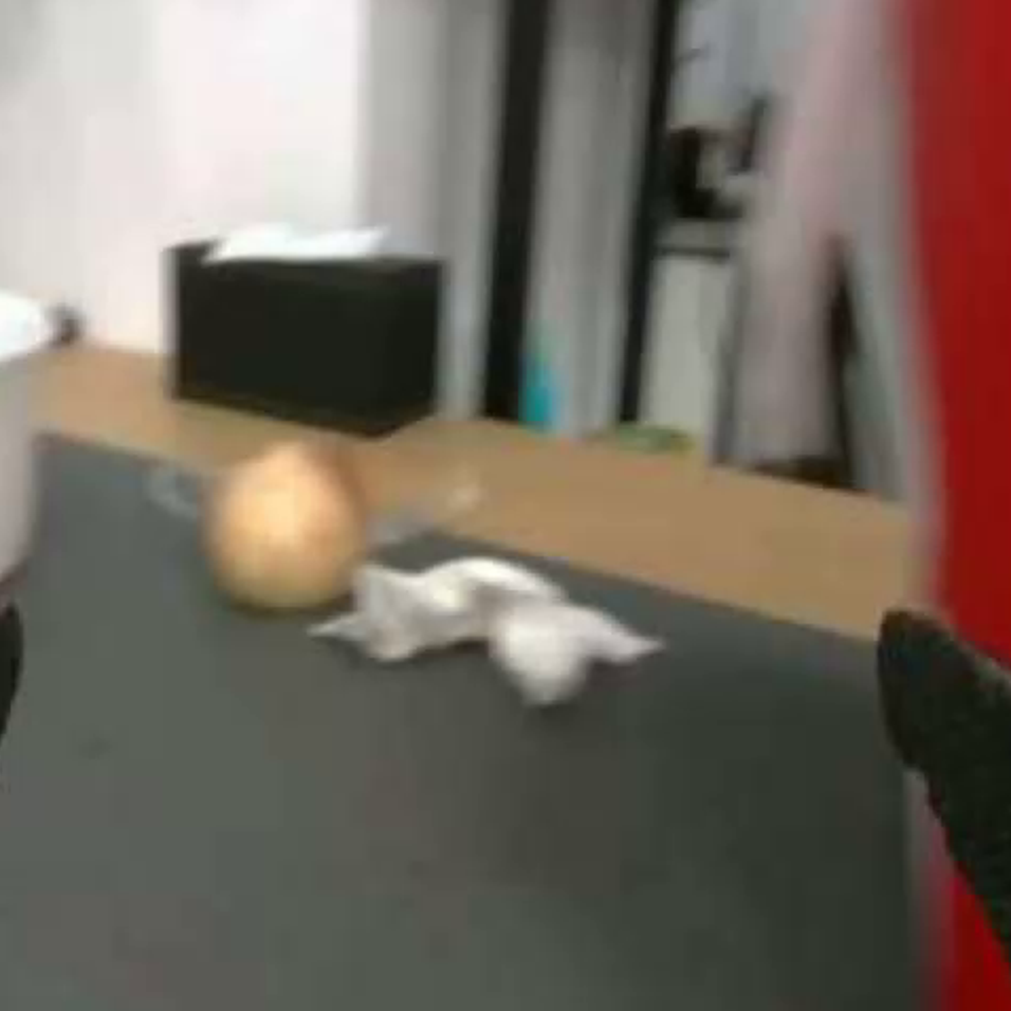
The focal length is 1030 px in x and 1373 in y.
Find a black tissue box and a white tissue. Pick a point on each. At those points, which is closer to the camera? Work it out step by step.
Black tissue box: at (314, 341), depth ~ 82.1 cm
White tissue: at (546, 637), depth ~ 45.0 cm
Compare the depths: 45.0 < 82.1
Closer: white tissue
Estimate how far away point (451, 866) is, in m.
0.348
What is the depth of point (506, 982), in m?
0.302
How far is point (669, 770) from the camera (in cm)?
40.4
